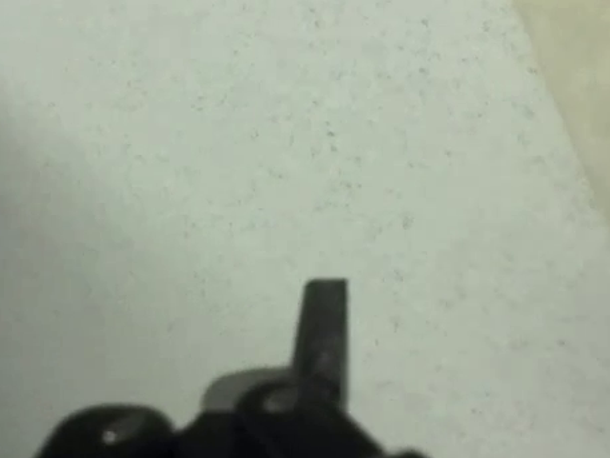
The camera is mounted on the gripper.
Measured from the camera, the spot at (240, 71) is 42.3 centimetres away.
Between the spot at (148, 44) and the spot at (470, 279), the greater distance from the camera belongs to the spot at (148, 44).
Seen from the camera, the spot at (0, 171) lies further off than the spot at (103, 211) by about 8.1 centimetres.
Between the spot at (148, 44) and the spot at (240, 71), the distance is 6.9 centimetres.
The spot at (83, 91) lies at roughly 52.0 centimetres from the camera.
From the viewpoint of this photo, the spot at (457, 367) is 36.1 centimetres away.
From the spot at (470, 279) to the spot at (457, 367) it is 3.5 centimetres.
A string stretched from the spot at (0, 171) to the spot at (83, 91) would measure 11.6 centimetres.
